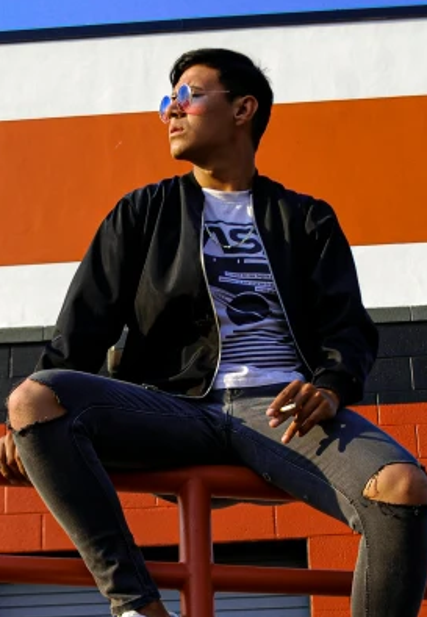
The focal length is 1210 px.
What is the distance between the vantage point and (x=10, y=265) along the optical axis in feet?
26.0

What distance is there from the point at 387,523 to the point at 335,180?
18.3ft

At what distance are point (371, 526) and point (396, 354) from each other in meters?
4.92

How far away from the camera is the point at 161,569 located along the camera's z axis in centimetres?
281

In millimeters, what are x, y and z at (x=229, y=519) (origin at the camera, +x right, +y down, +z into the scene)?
(93, 1245, 7137)

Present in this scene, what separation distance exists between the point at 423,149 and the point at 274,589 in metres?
5.75

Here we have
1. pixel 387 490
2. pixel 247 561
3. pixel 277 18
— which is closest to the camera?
pixel 387 490

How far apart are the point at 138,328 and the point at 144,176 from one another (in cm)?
499

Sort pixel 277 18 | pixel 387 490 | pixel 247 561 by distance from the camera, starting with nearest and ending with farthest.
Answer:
1. pixel 387 490
2. pixel 247 561
3. pixel 277 18

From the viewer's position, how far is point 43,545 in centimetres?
705

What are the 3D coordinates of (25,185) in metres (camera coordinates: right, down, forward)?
(-1.25, -0.82, 8.16)

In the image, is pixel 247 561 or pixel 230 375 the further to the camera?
pixel 247 561

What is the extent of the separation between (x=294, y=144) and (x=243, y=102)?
4.65 m

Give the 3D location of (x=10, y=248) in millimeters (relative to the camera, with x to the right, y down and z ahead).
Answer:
(-1332, -393, 7986)

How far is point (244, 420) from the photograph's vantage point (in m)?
3.00

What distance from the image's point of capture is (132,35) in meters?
8.57

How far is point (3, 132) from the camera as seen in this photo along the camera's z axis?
27.3 feet

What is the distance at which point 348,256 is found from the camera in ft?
11.0

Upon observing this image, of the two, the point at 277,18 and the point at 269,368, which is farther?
the point at 277,18

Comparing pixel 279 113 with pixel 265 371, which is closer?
pixel 265 371

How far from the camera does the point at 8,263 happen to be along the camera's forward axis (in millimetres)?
7937

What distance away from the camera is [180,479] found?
291cm

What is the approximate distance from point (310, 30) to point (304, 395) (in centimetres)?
610
